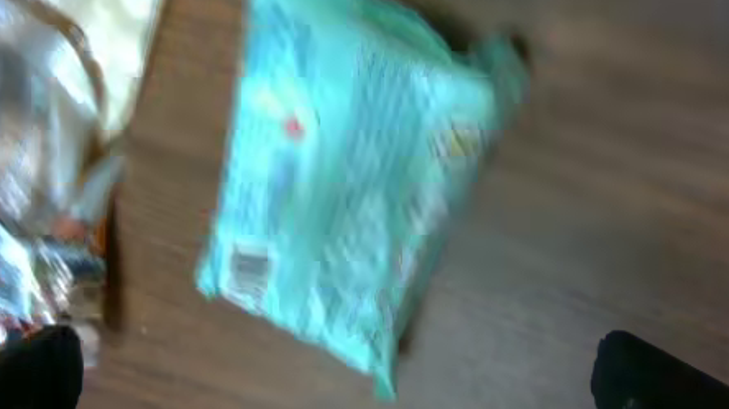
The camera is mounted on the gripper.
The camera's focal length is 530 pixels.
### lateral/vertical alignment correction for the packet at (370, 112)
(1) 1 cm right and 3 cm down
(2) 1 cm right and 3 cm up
2

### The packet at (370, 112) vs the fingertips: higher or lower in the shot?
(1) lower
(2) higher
2

